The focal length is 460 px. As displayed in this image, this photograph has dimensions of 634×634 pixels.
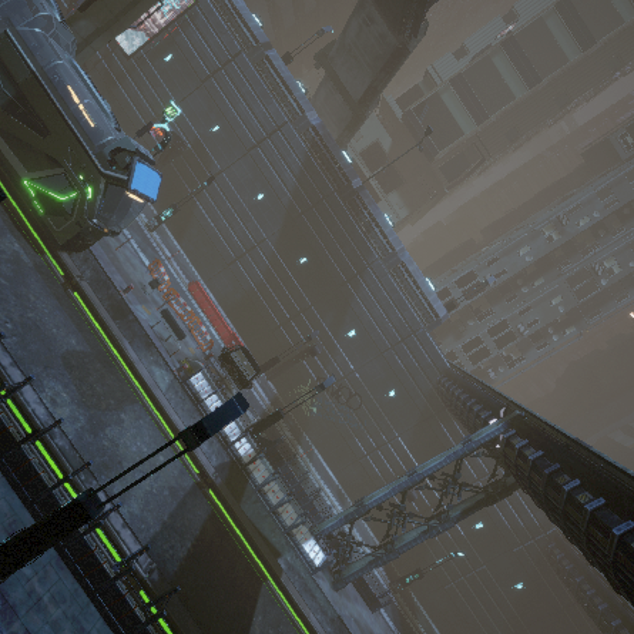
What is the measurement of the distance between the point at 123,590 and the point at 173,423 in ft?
30.3

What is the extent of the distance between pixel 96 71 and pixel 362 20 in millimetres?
19987

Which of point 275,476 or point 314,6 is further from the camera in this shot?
point 314,6

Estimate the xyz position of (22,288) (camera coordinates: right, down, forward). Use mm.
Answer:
(-10622, -995, 15860)

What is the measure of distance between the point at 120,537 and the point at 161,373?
9178 millimetres

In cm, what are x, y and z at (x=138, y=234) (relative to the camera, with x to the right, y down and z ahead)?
(-1103, -501, 2778)

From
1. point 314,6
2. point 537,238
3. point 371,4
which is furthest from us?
point 314,6

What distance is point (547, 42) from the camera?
161 ft

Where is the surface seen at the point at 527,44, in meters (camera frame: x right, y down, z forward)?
(21.14, -27.37, 49.27)

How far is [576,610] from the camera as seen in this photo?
3453cm

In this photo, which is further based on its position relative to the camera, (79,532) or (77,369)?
(77,369)

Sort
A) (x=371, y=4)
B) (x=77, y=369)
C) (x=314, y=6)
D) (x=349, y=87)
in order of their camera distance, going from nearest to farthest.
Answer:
(x=77, y=369) < (x=371, y=4) < (x=349, y=87) < (x=314, y=6)

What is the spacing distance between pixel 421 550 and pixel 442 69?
48.6 metres

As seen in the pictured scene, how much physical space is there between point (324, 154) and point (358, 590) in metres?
29.0

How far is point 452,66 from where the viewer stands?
52247mm

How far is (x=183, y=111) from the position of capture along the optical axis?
3458 cm

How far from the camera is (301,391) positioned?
35.0 m

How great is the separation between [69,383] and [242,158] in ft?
79.3

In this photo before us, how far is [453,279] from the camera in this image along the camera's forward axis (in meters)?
47.9

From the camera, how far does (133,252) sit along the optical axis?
24.9 meters

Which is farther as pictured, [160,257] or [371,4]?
[371,4]

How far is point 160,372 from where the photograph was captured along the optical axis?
66.0 feet

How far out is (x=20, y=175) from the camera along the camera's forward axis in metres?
17.7
